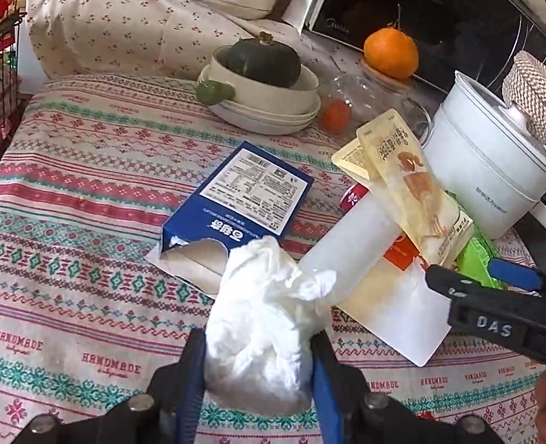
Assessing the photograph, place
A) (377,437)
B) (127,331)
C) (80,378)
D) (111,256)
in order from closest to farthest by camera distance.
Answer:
(377,437)
(80,378)
(127,331)
(111,256)

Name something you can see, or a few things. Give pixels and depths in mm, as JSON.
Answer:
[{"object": "crumpled white tissue", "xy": [265, 316], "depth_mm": 103}, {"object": "cream bowl", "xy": [265, 102], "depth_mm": 377}, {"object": "dark green squash", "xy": [265, 59], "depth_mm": 383}, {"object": "table", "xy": [66, 218], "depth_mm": 241}]

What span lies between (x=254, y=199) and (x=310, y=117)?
7.15 inches

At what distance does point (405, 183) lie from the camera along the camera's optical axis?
25.9cm

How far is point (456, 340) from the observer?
1.007ft

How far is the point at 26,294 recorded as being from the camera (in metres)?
0.185

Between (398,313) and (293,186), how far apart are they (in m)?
0.159

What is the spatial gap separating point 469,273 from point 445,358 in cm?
9.0

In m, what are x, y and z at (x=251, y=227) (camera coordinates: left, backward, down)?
(0.018, -0.275, 0.004)

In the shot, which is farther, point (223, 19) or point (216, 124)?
point (223, 19)

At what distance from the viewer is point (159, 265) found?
9.72 inches

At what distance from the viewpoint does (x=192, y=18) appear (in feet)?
1.494

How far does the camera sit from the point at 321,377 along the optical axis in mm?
87

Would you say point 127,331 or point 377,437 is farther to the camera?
point 127,331

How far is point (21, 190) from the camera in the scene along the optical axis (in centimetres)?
23.8

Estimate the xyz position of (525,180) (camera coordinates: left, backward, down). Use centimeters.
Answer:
(-34.0, -35.3, -6.6)

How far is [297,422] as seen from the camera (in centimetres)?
20.2

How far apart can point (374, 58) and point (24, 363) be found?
1.602ft
